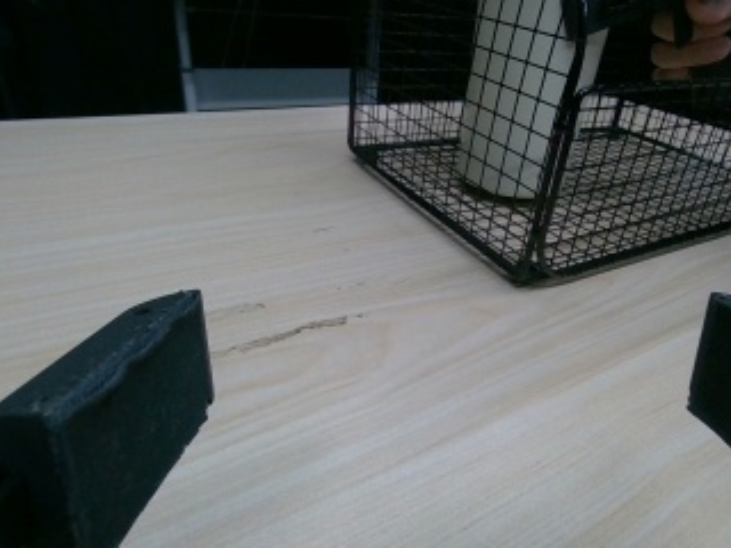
So how far away from us is the spot at (x=496, y=391) in this picture (inches)? Answer in JSON.
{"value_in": 7.5}
Could you estimate how far the spot at (x=7, y=167) is from the camera (inches)? Answer in JSON.
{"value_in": 13.8}
Need depth of the spot at (x=725, y=263) from the camera. In inches, please. Answer in JSON.
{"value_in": 11.2}
